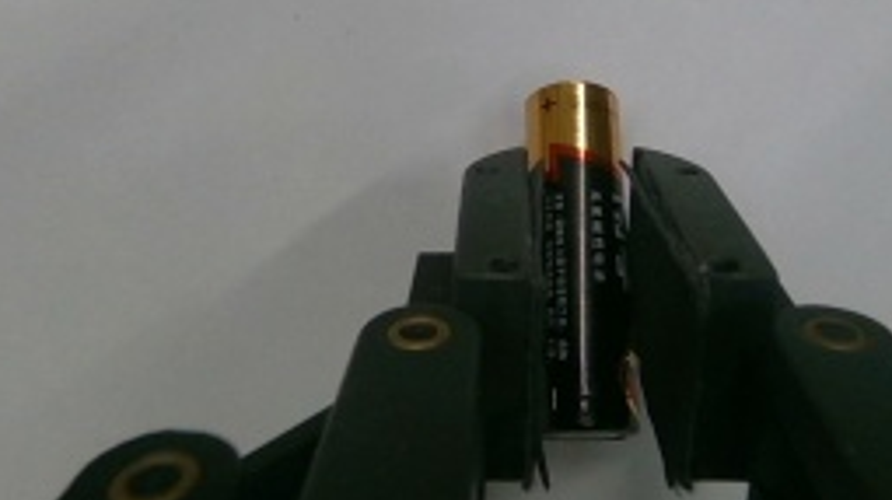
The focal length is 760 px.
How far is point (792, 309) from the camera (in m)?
0.074
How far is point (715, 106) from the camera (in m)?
0.130
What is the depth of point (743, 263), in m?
0.074
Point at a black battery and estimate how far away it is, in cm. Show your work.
Location: (582, 277)
Edges: (573, 81), (583, 434)
Apparent size = √((583 - 573)² + (434 - 81)²) = 353 px
Physical size ≈ 4.4 cm
Depth = focal length · physical size / apparent size = 760 · 4.4 / 353 = 9.5 cm
